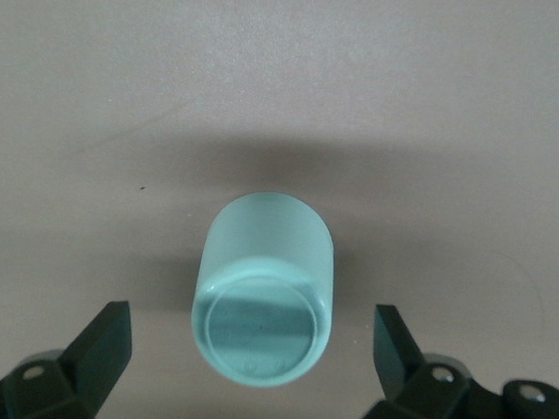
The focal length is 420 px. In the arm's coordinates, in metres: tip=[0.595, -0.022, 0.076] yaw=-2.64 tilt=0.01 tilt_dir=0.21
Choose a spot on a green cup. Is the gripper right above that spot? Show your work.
Green cup: pixel (265, 307)
Going straight down, the gripper lands at: (256, 314)
Offset right in the image ≈ 0.004 m
Offset up in the image ≈ 0.003 m
Image right, in the arm's axes = (cos(yaw), sin(yaw)) = (cos(-2.64), sin(-2.64)) = (-0.877, -0.481)
Image up, in the arm's axes = (-sin(yaw), cos(yaw)) = (0.481, -0.877)
Move = offset right × image right + offset up × image up = 0.004 × (-0.877, -0.481) + 0.003 × (0.481, -0.877) = (-0.002, -0.005) m
New position = tip + move = (0.595, -0.022) + (-0.002, -0.005) = (0.593, -0.027) m
Length of the move = √((-0.002)² + (-0.005)²) = 0.005 m
Lined up (within 0.02 m)? 0.005 < 0.02, so yes
